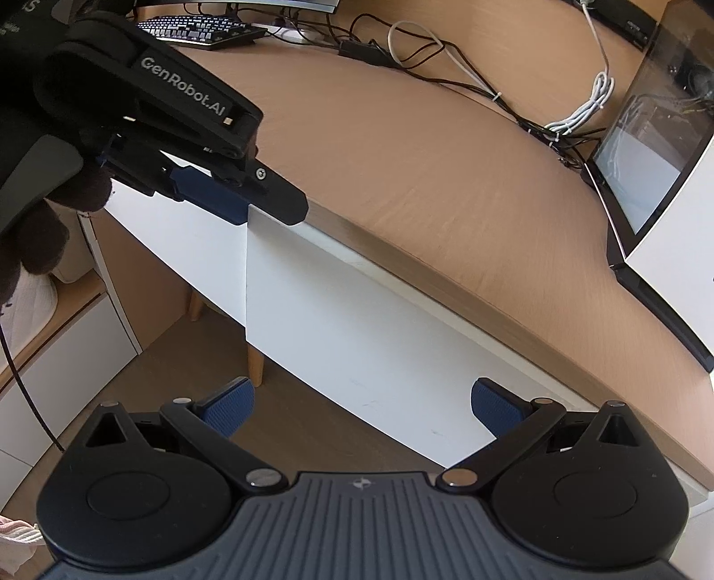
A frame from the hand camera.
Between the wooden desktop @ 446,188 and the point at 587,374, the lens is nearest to the point at 587,374.
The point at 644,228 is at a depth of 8.1 in.
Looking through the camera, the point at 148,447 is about 2.3 in away.
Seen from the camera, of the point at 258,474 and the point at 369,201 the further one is the point at 369,201.
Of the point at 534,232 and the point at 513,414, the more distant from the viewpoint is the point at 534,232.
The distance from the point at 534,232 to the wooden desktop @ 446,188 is 3.4 in.
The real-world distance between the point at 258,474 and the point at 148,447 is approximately 1.1 in.
